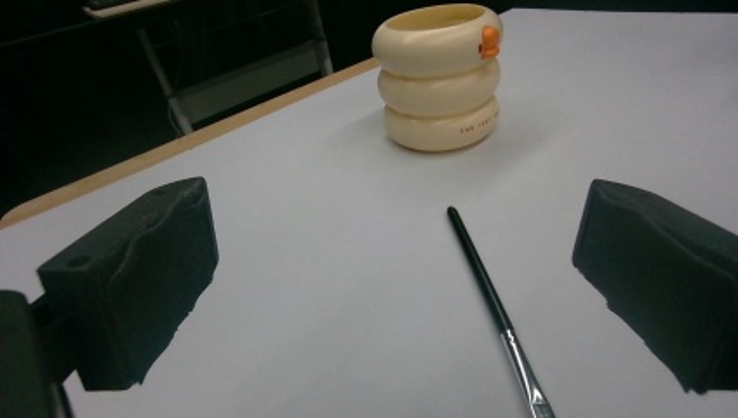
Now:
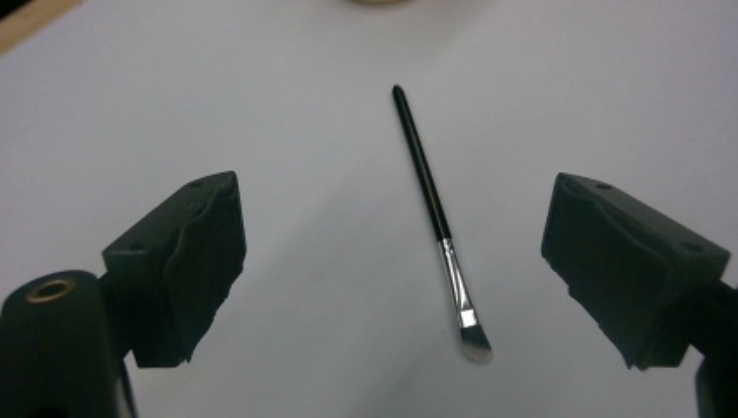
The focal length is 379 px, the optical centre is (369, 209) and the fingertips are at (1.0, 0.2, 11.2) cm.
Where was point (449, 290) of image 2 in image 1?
[519, 384]
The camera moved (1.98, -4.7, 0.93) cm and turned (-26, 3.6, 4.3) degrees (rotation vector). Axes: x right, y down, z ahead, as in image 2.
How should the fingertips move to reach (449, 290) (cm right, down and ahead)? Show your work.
Same point in image 1: (519, 384)
Lens distortion: small
Corrected for the turn = (519, 384) rotated by (26, -3.6, -4.3) degrees = (486, 190)
Shift in y = 190 - 290 = -100 px
Pixels from centre = 190 - 209 = -19 px
Depth = (focal length * move down - pixels from centre * move ahead) / shift = (379 * (-4.7) - (-19) * 0.93) / (-100) = (-1781.3 - (-17.67)) / (-100) = -1763.63 / (-100) = 17.6 cm
Right of the camera = (x - centre x) * depth / focal length = (449 - 369) * 17.6 / 379 = 3.7 cm
Down from the camera = (y - centre y) * depth / focal length = (290 - 209) * 17.6 / 379 = 3.8 cm
From the fingertips = (right, down, depth) - fingertips = (3.7, 3.8, 17.6) - (1.0, 0.2, 11.2) = (2.7, 3.6, 6.4) cm
If I closed now, would that point be between the fingertips? no
